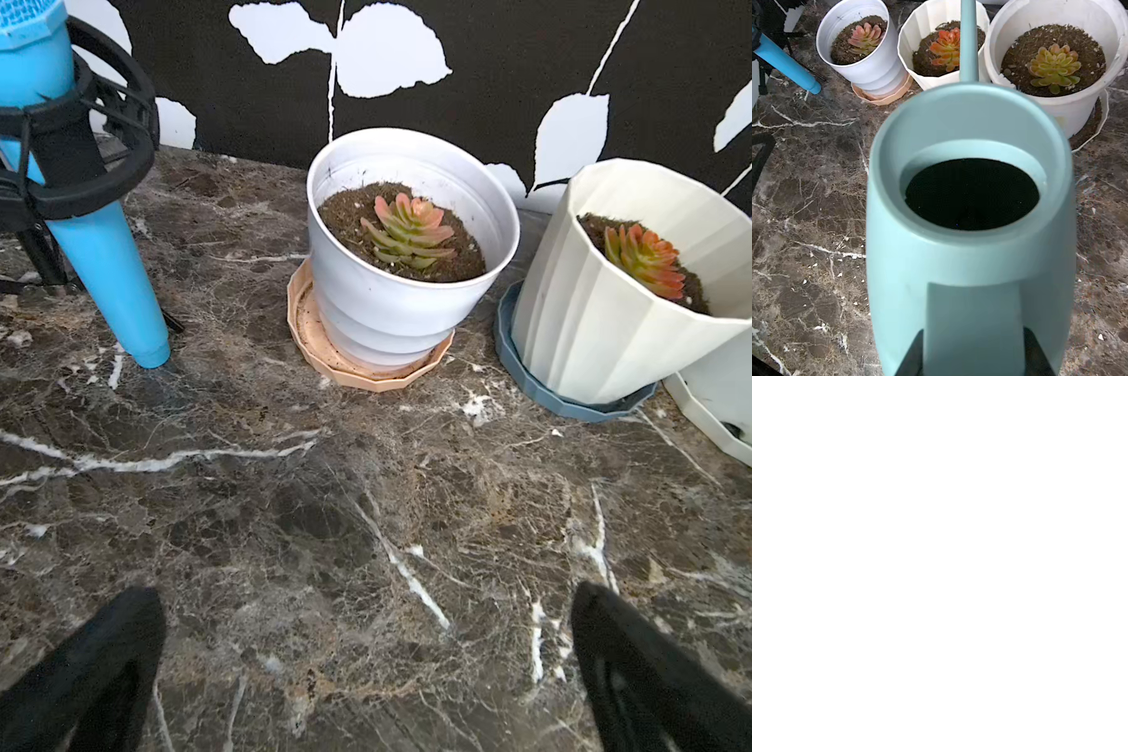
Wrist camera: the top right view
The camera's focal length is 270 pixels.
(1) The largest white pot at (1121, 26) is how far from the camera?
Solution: 28.3 cm
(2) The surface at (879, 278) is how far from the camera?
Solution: 9.9 cm
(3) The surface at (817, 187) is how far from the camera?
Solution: 54.8 cm
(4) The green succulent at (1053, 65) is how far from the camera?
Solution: 32.7 cm
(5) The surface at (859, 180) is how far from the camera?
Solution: 52.0 cm
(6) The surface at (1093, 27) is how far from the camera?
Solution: 33.5 cm
